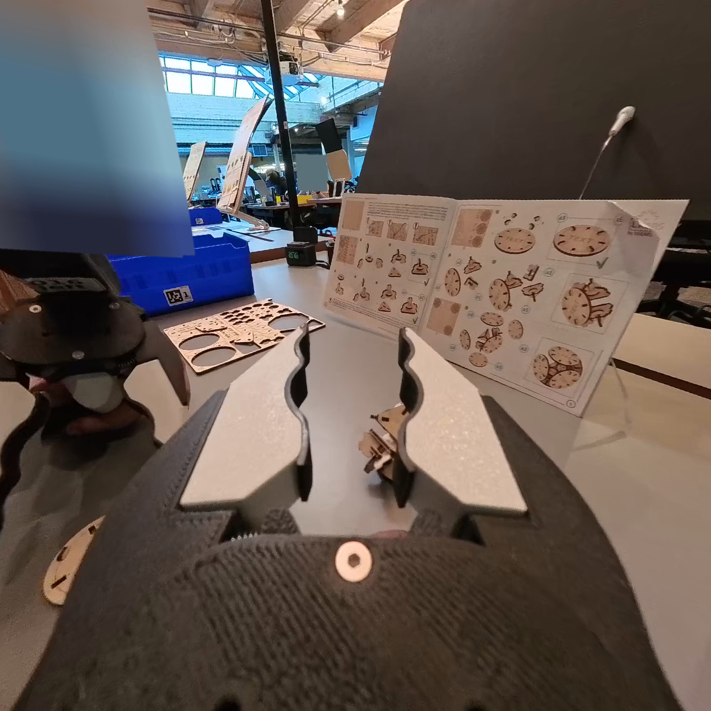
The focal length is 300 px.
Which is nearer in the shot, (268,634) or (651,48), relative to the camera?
(268,634)

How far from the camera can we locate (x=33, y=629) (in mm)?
148

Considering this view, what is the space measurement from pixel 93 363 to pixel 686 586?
1.167ft

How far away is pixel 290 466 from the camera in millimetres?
69

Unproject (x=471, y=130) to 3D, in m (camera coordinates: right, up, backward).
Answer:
(0.131, 0.255, -0.338)

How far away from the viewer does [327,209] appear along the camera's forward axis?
317.0 centimetres

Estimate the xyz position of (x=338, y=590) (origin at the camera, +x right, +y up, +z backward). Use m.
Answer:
(-0.003, -0.037, -0.047)

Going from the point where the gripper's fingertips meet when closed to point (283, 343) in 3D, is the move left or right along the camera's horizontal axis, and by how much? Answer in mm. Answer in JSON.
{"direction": "left", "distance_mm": 28}

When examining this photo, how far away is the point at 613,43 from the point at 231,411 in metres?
0.403

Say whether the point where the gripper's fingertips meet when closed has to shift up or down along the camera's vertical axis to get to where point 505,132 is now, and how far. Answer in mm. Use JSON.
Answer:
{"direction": "up", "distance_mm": 217}

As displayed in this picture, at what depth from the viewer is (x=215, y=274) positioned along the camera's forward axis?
0.547 metres

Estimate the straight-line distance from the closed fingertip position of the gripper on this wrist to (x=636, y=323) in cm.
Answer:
44.0

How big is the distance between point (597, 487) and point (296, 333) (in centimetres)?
21.7

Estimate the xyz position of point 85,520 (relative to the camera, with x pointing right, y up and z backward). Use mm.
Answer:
(-178, -109, -197)

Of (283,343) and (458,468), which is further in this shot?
(283,343)

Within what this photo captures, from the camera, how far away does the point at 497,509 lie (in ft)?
0.203

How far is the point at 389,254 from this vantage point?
38.6cm

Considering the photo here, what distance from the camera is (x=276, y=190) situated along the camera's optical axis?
4.700 m

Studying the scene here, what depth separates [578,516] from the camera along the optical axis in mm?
60

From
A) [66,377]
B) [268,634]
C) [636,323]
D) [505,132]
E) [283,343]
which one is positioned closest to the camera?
[268,634]

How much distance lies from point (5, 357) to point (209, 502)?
0.215 meters

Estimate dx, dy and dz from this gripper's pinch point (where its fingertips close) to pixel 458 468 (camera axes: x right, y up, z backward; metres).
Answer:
(0.024, -0.041, 0.083)

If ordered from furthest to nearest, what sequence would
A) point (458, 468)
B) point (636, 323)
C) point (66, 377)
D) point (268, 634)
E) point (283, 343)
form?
point (636, 323) > point (66, 377) > point (283, 343) > point (458, 468) > point (268, 634)

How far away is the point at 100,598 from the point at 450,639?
0.182 ft

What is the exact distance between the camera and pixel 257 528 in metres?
0.066

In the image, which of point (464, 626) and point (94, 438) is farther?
point (94, 438)

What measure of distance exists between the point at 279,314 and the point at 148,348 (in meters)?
0.280
